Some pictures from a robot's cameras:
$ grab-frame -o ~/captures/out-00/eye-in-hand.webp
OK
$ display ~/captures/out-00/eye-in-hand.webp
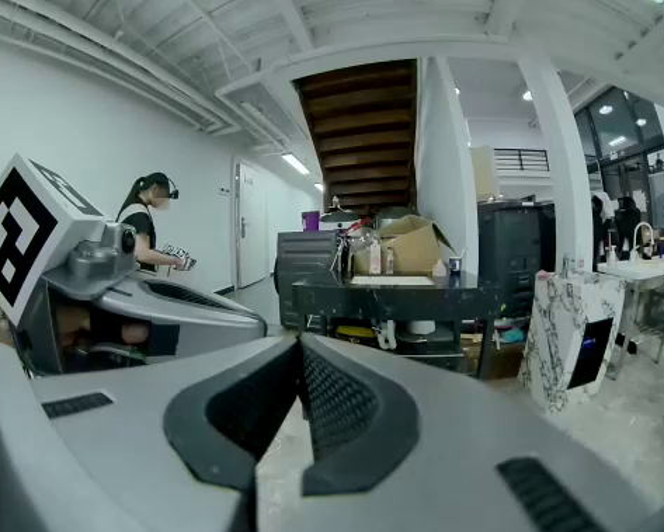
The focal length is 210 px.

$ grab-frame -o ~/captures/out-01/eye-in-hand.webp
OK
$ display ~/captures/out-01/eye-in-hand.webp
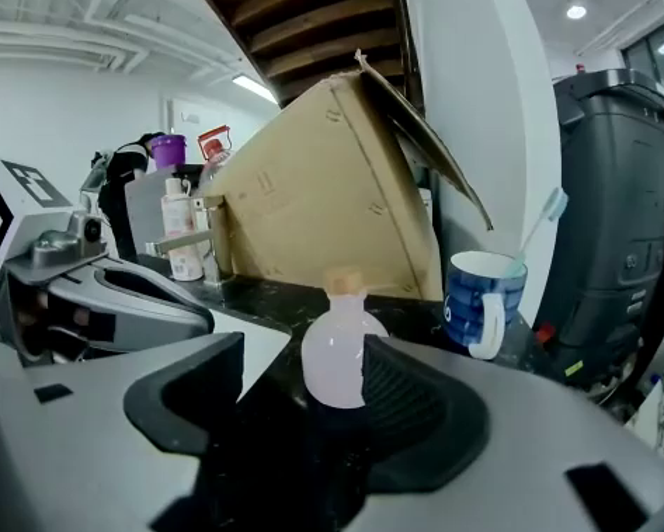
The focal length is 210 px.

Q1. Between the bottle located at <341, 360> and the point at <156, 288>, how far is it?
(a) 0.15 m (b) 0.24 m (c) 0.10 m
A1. a

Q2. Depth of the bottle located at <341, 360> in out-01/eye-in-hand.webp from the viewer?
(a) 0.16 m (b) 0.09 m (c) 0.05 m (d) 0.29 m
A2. a

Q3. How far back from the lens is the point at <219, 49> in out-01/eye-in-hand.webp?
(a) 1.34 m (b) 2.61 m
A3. a

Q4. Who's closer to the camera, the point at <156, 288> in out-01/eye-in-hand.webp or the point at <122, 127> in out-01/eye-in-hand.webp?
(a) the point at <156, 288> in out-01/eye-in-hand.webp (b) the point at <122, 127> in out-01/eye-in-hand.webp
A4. a

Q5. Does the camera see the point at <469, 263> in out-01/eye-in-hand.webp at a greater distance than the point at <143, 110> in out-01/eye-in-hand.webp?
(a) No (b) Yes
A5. a

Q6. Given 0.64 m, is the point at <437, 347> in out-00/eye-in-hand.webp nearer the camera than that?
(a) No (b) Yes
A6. a

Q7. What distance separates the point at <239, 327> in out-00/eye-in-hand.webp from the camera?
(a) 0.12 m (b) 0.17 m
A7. a

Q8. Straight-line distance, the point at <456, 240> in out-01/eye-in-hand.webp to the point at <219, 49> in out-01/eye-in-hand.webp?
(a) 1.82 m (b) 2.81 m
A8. b

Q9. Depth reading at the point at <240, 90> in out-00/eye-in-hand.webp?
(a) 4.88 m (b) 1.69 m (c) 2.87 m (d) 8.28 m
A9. b

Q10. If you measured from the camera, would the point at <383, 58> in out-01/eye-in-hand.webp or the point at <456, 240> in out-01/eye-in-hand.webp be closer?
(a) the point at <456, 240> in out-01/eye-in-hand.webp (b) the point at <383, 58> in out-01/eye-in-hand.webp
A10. a

